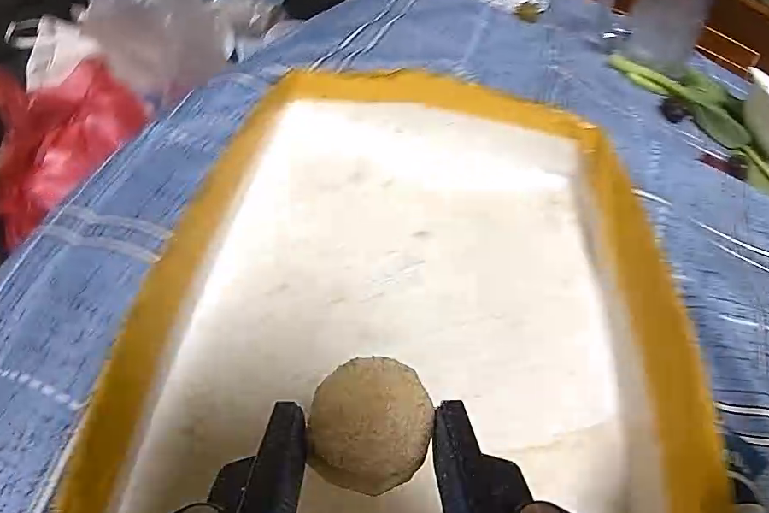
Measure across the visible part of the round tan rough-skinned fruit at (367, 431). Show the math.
Actual span: about 3.2 cm
Edge pixels: (348, 490), (392, 359)
Span in the image = sqrt((392 - 348)^2 + (490 - 359)^2) = 138 px
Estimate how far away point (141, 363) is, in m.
0.158
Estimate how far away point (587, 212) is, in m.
0.272
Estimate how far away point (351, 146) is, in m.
0.286
